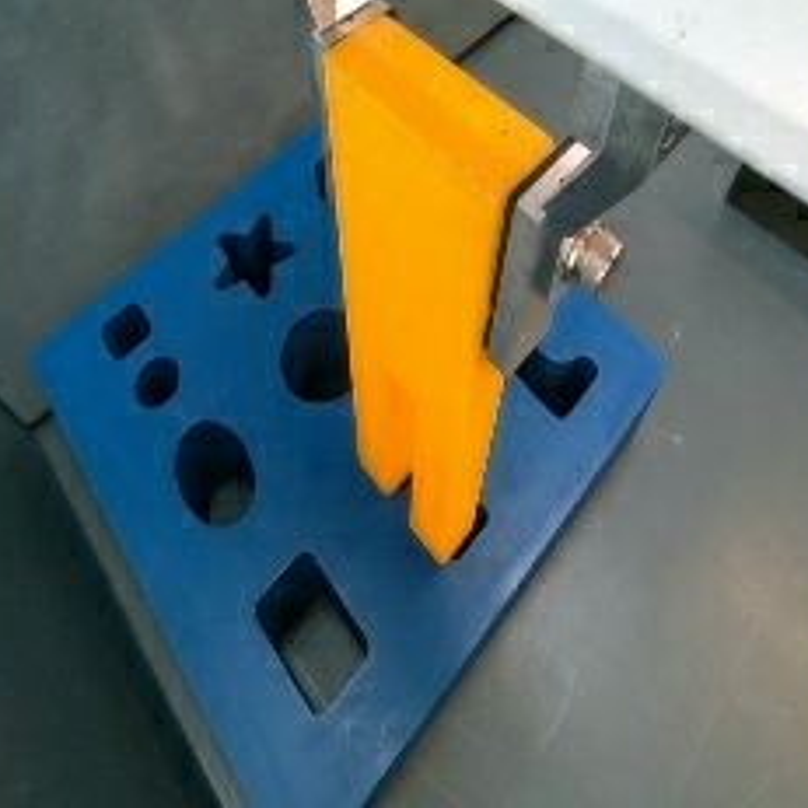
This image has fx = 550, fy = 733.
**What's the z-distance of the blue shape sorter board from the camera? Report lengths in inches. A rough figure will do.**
10 inches.

